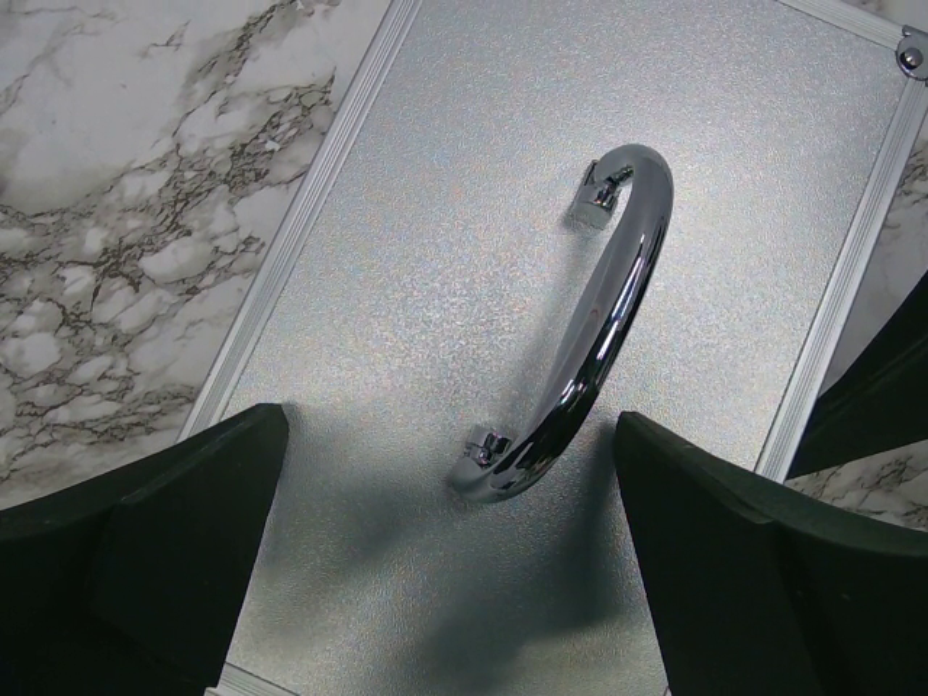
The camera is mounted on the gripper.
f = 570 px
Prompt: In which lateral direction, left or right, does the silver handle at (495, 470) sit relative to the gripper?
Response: right

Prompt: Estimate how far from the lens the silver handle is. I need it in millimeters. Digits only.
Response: 121

